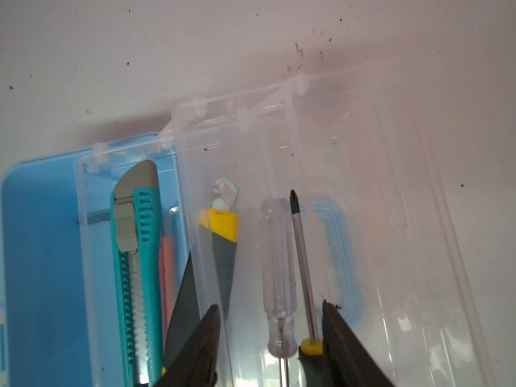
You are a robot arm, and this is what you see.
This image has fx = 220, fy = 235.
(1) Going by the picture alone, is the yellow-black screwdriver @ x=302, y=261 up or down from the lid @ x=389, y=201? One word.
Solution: down
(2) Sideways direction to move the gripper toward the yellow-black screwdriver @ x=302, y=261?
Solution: right
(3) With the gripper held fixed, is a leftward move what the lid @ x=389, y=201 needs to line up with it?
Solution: Yes
